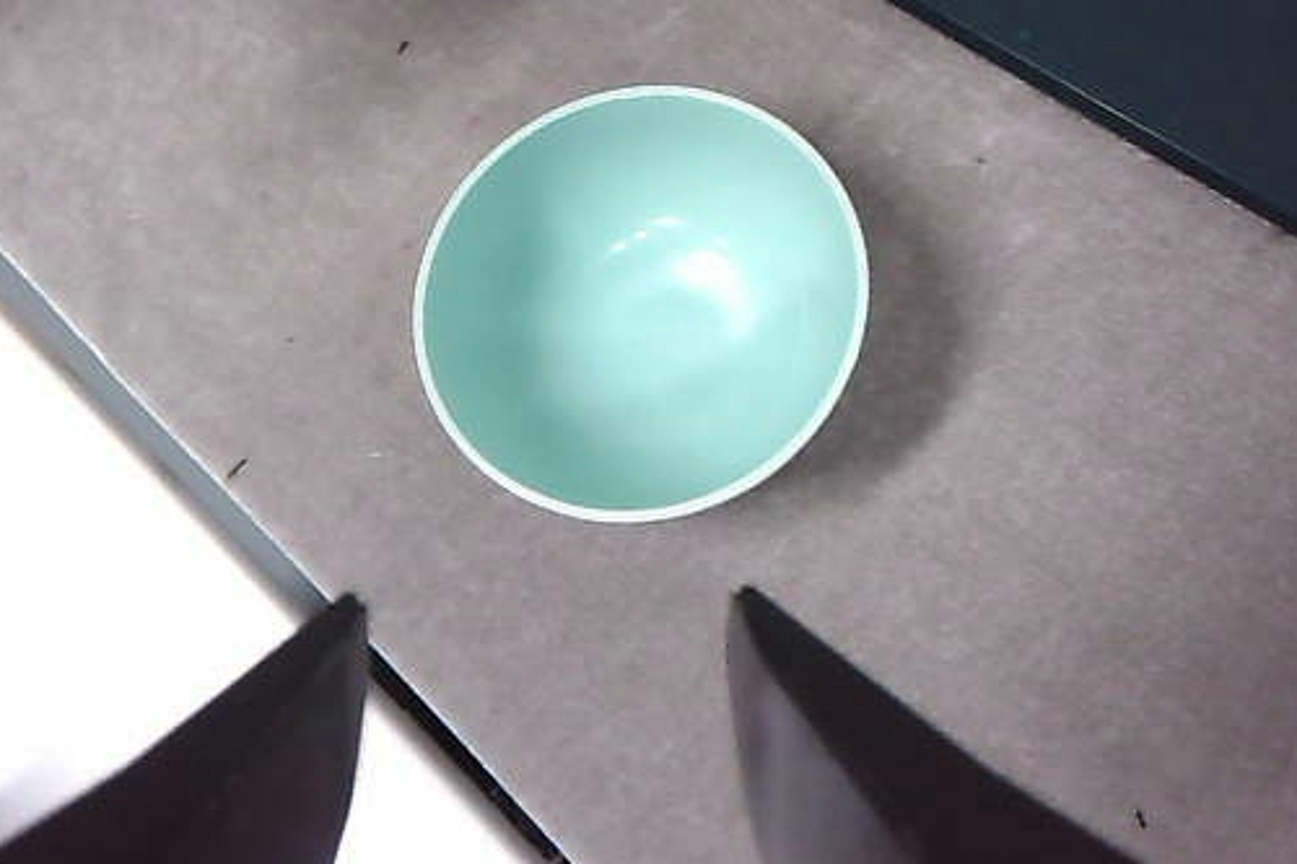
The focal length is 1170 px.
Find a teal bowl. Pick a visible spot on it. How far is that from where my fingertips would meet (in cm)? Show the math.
Where the fingertips would meet: at (551, 630), depth ~ 12.3 cm
Teal bowl: at (639, 307), depth ~ 35.6 cm
Ahead = object depth - fingertip depth = 35.6 - 12.3 = 23.3 cm
Right of the fingertips ~ 2.9 cm
Down from the fingertips ~ -4.2 cm
Total distance = sqrt(ahead**2 + right**2 + down**2) = sqrt(23.3**2 + 2.9**2 + (-4.2)**2) = 23.9 cm
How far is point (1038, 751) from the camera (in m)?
0.295
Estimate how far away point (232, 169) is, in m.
0.421
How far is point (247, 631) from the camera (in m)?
0.365
